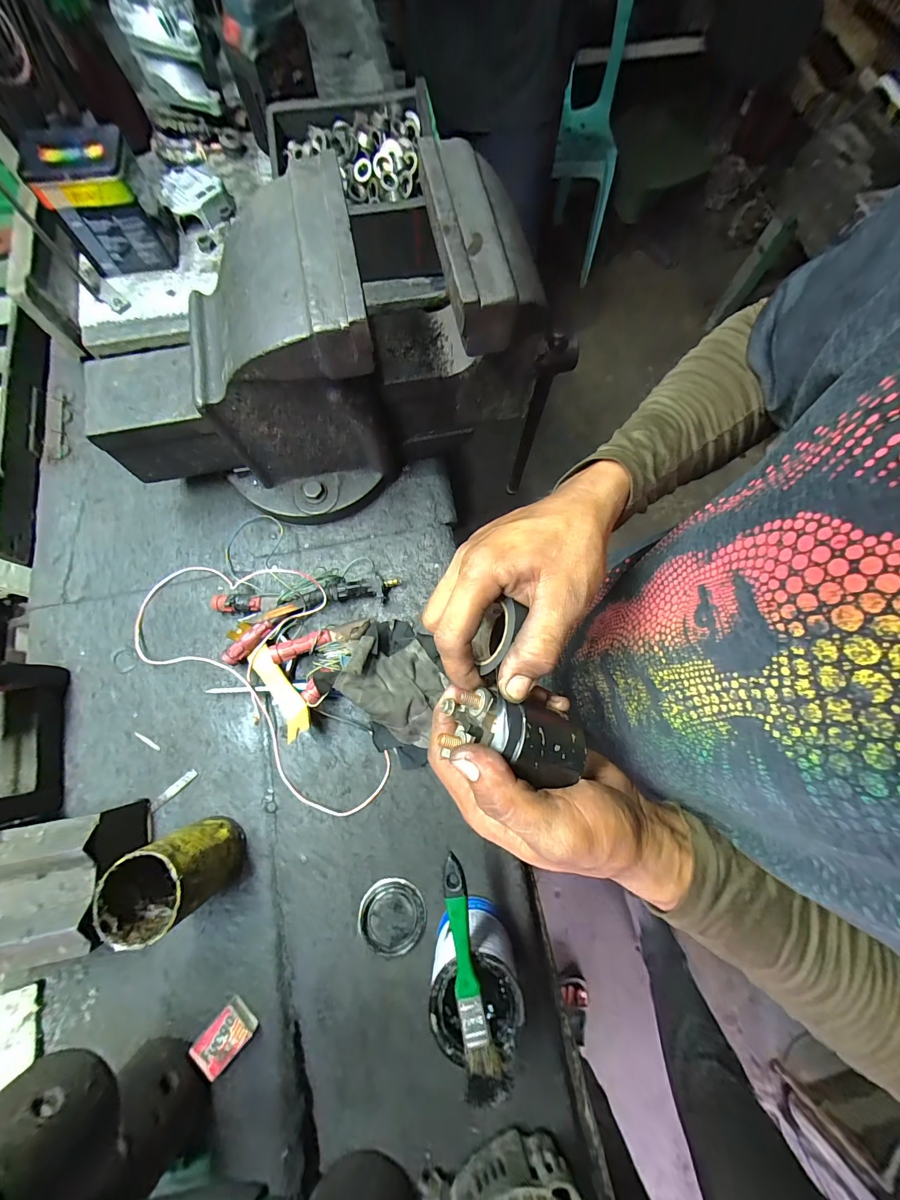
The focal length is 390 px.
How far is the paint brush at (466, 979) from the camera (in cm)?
33.7
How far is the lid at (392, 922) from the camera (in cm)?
44.0
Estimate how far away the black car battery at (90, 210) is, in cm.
57.1
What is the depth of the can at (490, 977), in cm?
38.9
